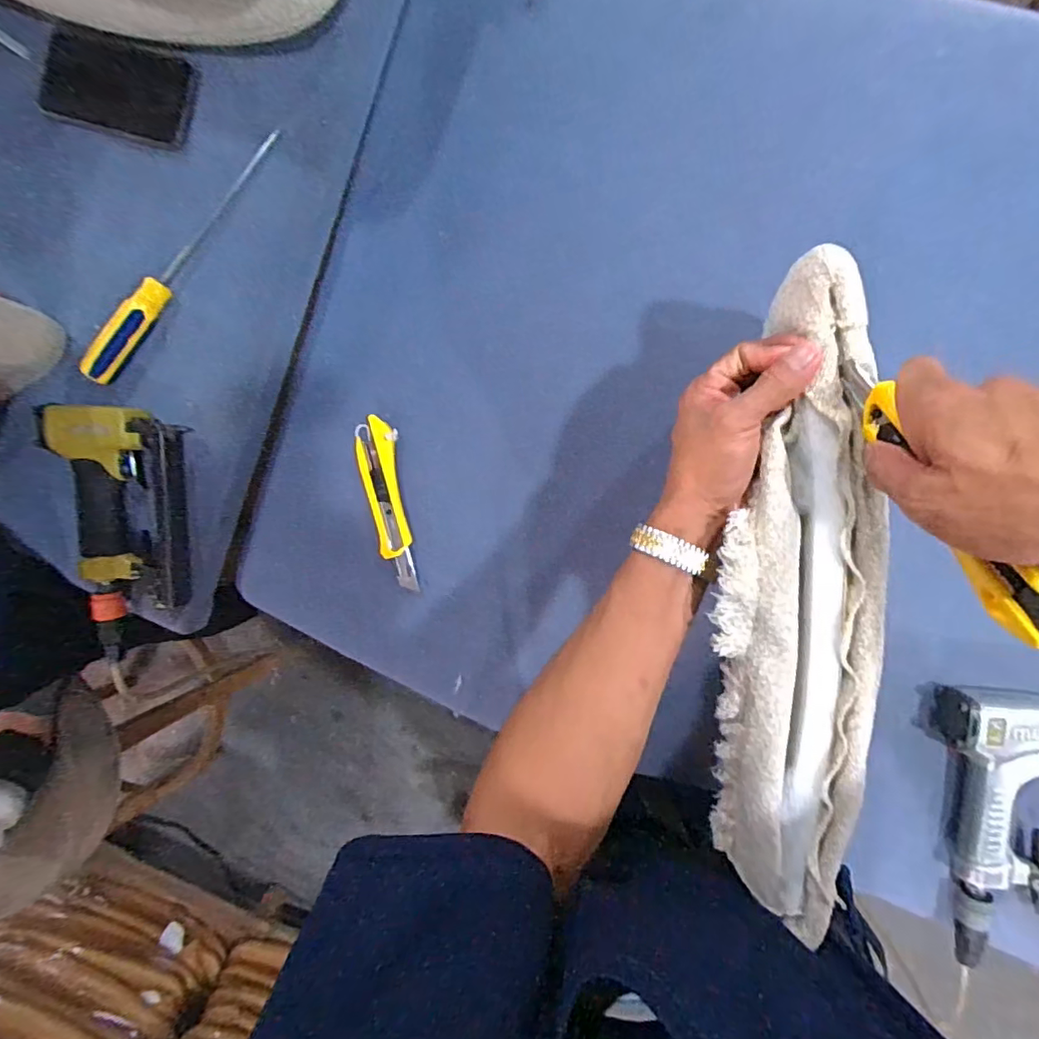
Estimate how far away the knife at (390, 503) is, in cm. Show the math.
Edge pixels: (373, 415), (400, 586)
Real size across the line of sight ≈ 17.3 cm
Size in pixels = sqrt((400 - 373)^2 + (586 - 415)^2) = 173 px
Focal length ≈ 560 px
Distance = focal length * real size / size in pixels = 560 * 17.3 / 173 = 56.0 cm
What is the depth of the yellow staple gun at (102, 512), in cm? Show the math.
Edge pixels: (41, 406), (112, 647)
Real size across the line of sight ≈ 24.8 cm
Size in pixels = sqrt((112 - 41)^2 + (647 - 406)^2) = 251 px
Distance = focal length * real size / size in pixels = 560 * 24.8 / 251 = 55.3 cm
